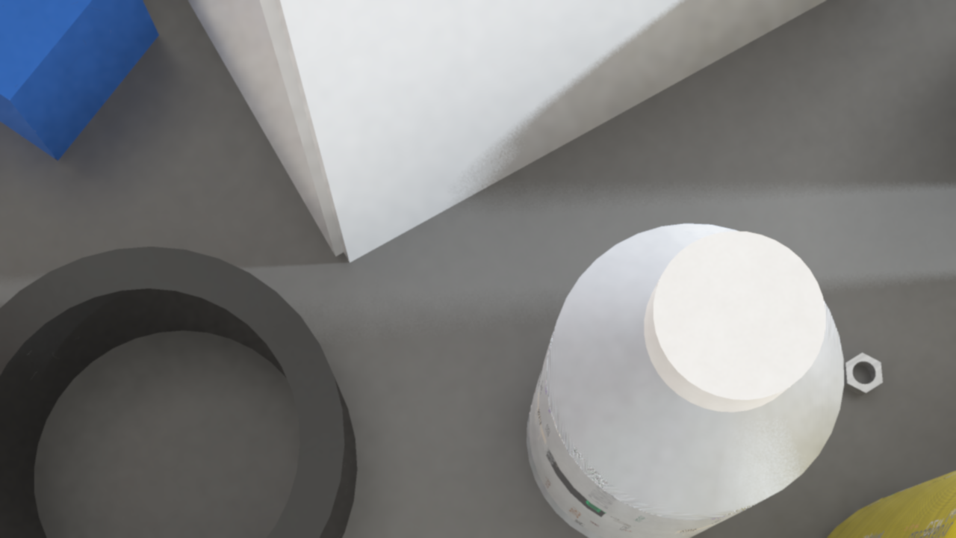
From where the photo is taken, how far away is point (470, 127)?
1.184 ft

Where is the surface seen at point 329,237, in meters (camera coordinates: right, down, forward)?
(-0.040, -0.008, 0.394)

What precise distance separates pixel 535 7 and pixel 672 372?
3.74 inches

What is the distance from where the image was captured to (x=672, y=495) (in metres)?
0.288

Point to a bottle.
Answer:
(683, 383)

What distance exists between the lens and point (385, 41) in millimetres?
286

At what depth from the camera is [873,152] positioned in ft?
1.382

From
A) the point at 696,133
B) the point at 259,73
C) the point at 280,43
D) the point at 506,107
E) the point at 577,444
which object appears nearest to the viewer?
the point at 280,43

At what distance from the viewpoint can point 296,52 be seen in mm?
268

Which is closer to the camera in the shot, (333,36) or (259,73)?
(333,36)

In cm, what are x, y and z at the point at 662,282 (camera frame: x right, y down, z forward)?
(3.2, 0.2, 25.6)

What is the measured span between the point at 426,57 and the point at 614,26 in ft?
0.214

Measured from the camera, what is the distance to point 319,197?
359mm

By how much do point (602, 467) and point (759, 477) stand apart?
0.031m

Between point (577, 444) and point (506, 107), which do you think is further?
point (506, 107)

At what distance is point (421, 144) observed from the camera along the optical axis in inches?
13.89

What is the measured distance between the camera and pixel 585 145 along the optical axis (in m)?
0.420

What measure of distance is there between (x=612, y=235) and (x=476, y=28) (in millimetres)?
122
